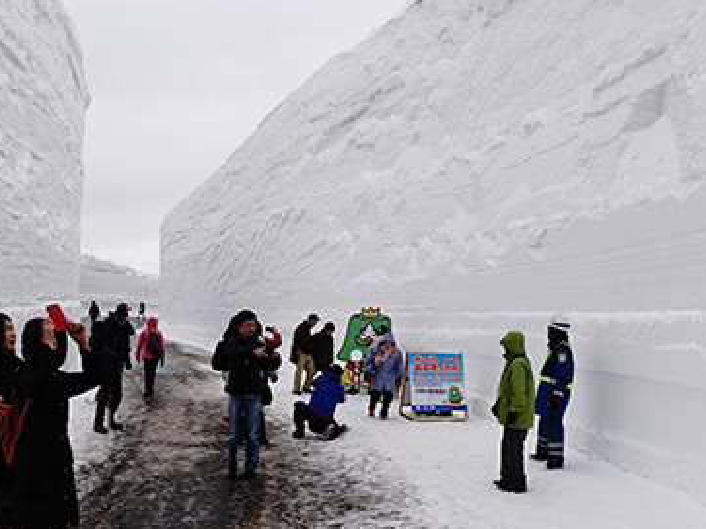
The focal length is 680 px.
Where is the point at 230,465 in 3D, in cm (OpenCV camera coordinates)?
(-128, 208, 694)

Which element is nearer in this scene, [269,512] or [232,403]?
[269,512]

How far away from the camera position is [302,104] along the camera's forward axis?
1023 inches

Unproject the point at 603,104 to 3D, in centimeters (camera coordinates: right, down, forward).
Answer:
(329, -213, 952)

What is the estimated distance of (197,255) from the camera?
33.7 meters

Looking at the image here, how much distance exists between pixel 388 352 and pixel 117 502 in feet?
17.8

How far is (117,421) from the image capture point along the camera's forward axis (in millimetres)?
9855

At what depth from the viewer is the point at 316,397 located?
356 inches

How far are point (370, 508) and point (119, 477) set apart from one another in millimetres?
2661

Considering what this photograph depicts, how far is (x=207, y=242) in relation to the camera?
106 ft

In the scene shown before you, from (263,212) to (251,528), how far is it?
21064 mm

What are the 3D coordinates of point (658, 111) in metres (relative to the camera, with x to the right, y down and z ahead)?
(3.55, -1.80, 8.50)

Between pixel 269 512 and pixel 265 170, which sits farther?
pixel 265 170

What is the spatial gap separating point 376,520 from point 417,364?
4924 millimetres

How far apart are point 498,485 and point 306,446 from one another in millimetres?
2823

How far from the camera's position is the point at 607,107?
940 cm

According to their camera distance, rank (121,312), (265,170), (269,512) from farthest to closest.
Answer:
1. (265,170)
2. (121,312)
3. (269,512)

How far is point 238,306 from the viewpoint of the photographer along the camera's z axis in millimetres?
27218

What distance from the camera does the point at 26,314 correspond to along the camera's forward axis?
10078 millimetres

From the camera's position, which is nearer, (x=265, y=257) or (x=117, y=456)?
(x=117, y=456)

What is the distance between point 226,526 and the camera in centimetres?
547

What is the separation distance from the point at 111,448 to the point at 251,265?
18.2 meters

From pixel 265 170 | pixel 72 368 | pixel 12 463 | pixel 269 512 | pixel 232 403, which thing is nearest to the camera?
pixel 12 463
